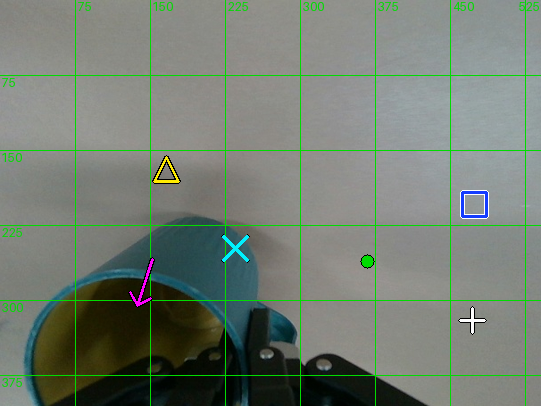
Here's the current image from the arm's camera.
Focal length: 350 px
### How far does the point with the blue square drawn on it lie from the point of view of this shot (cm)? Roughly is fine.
22cm

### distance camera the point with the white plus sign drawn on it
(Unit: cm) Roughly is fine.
23cm

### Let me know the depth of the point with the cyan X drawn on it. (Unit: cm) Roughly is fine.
20cm

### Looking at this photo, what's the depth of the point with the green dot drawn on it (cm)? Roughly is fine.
23cm

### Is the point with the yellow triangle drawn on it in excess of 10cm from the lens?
yes

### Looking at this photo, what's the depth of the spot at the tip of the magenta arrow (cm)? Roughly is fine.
20cm

